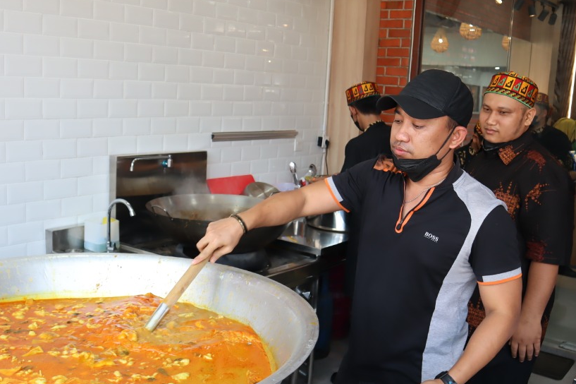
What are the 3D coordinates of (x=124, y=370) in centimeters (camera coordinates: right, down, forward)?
(-39, 43, 149)

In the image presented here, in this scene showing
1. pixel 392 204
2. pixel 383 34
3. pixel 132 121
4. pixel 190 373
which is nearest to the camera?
pixel 190 373

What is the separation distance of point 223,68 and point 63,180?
147cm

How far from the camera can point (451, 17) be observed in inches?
217

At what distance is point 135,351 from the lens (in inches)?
63.2

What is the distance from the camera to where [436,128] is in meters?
1.97

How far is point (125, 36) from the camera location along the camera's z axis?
3.66 metres

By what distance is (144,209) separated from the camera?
3.87m

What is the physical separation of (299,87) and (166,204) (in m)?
1.90

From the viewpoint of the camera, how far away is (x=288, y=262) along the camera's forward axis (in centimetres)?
375

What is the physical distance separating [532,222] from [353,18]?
3130 mm

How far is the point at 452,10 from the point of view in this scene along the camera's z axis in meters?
5.50

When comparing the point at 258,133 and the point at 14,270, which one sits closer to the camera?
the point at 14,270

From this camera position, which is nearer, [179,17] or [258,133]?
[179,17]

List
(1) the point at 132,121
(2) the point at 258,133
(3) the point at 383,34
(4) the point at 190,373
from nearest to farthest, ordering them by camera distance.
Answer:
(4) the point at 190,373, (1) the point at 132,121, (2) the point at 258,133, (3) the point at 383,34

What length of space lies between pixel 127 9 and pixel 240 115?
1235mm

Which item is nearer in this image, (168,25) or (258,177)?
(168,25)

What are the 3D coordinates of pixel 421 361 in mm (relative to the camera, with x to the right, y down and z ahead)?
(423, 541, 2077)

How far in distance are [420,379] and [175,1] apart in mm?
2838

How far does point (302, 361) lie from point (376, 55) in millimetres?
4862

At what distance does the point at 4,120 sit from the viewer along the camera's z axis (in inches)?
122

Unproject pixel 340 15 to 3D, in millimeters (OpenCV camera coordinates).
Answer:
(439, -1504, 5463)

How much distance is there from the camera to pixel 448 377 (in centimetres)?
179
